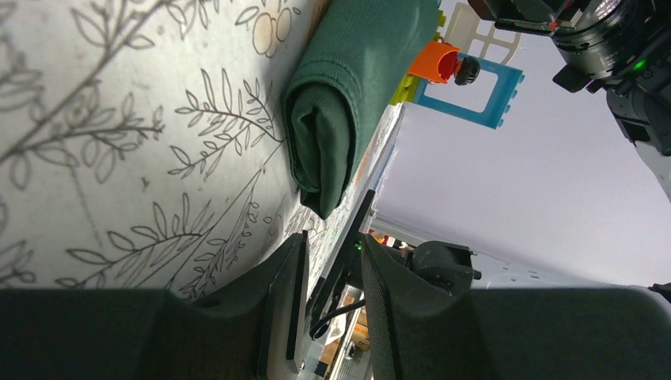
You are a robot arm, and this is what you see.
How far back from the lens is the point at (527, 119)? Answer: Roughly 56.2 cm.
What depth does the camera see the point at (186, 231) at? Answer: It's 7.6 cm away.
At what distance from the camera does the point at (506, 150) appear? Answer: The depth is 60.9 cm.
